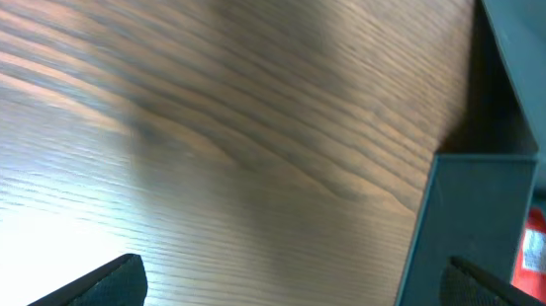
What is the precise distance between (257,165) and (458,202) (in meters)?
0.157

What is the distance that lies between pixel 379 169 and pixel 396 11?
0.420ft

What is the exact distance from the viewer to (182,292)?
0.197 metres

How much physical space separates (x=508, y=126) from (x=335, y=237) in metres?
0.223

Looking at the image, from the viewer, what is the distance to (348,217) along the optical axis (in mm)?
240

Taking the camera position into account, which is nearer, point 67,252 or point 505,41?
point 67,252

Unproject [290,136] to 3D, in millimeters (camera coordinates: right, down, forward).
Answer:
(12, -11, 221)

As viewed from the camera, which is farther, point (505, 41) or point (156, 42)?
point (505, 41)

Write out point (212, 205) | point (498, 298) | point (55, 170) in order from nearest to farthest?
point (498, 298)
point (55, 170)
point (212, 205)

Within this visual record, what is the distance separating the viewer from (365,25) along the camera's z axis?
243 millimetres

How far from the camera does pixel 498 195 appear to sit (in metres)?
0.212

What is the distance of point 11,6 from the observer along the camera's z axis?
0.545 ft

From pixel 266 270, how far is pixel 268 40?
6.09 inches

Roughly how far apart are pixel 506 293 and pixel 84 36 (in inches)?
8.26

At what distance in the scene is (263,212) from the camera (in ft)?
0.706

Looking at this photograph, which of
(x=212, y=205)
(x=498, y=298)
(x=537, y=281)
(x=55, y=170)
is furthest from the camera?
(x=537, y=281)

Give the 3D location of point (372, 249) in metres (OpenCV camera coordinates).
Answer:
(0.079, 0.076, 0.248)

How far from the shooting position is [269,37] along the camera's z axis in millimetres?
215

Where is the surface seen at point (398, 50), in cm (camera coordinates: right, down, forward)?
(10.1, -8.3, 25.5)

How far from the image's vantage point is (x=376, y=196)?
249 mm

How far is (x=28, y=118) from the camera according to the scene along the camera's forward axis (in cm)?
16.9

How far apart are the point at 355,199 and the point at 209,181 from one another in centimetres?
11.1

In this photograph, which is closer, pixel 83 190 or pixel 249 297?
pixel 83 190
